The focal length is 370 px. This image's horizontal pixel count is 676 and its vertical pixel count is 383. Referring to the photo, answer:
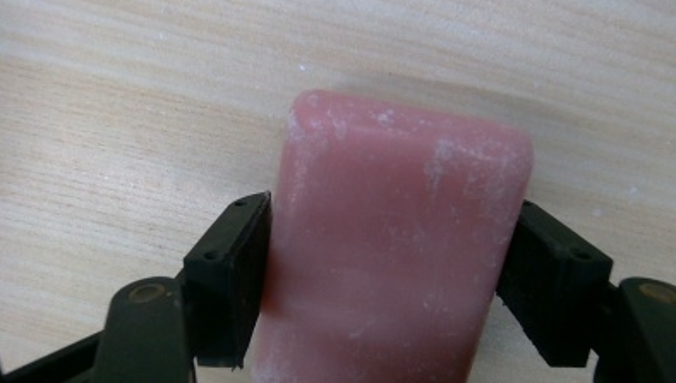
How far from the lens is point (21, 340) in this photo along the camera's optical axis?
13.2 centimetres

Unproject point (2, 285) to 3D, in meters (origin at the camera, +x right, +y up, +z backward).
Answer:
(-0.114, -0.032, -0.128)

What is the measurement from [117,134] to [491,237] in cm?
10.7

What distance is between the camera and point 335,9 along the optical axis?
0.10 meters

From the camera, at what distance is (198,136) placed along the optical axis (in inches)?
4.29

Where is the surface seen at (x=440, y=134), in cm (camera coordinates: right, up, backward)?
(1.8, 1.0, -6.6)

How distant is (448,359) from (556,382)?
6.6 centimetres

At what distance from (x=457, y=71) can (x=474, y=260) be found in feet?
0.17

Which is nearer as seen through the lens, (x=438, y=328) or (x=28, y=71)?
(x=438, y=328)

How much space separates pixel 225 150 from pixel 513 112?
0.08 meters

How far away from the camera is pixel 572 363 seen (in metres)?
0.07

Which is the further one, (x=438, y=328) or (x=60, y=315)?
(x=60, y=315)

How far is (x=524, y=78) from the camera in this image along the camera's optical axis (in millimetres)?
95

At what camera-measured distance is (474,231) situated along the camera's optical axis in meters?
0.07

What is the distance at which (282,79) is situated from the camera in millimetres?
103

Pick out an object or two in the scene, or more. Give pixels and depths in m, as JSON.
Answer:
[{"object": "worktop", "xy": [112, 93], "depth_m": 0.109}]

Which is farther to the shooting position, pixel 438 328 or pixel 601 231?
pixel 601 231

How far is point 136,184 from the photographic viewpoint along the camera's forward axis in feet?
0.38
